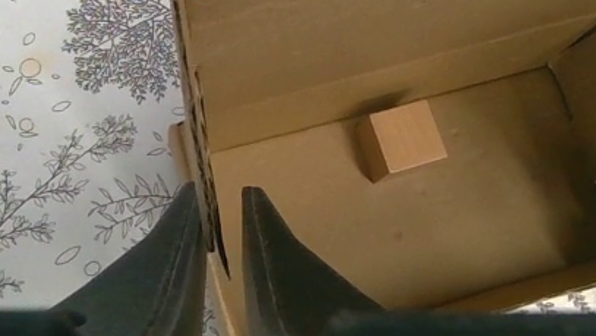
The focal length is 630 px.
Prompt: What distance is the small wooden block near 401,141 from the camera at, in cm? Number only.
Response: 25.0

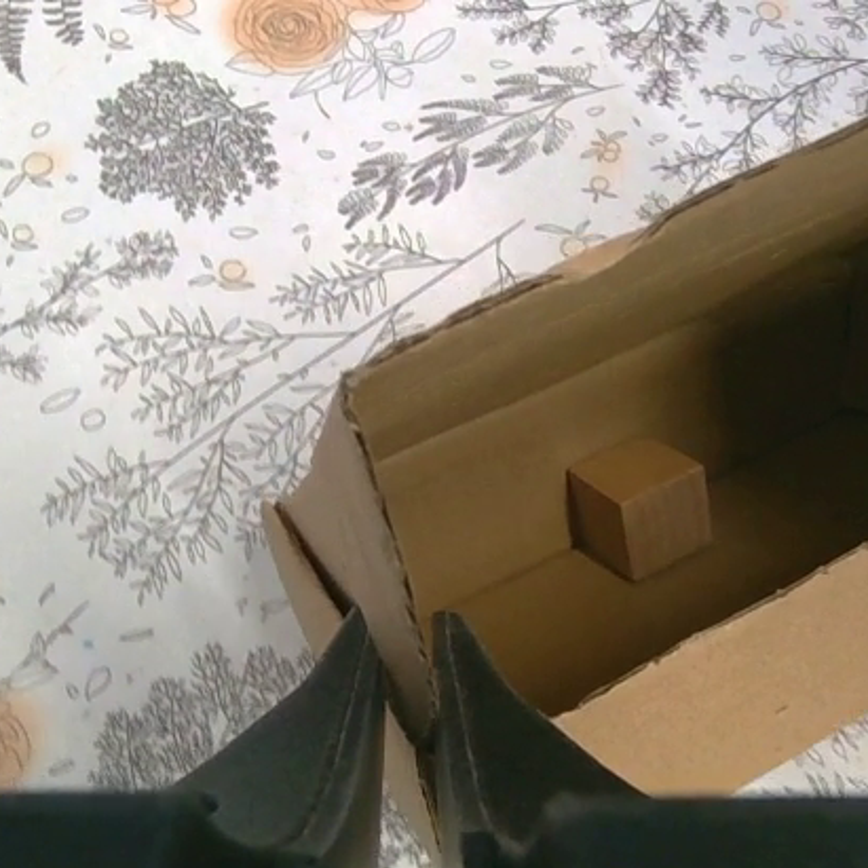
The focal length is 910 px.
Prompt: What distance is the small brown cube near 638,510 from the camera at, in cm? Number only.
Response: 22.7

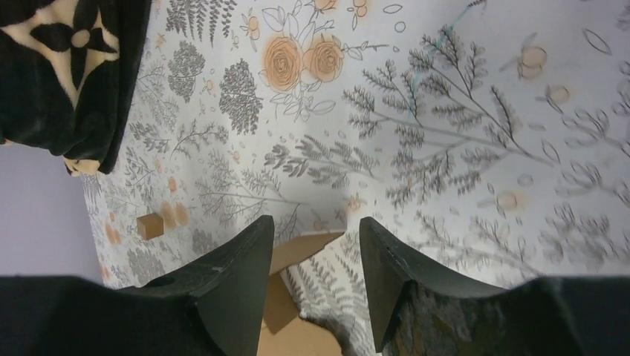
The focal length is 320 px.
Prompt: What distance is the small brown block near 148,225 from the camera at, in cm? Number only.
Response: 42.5

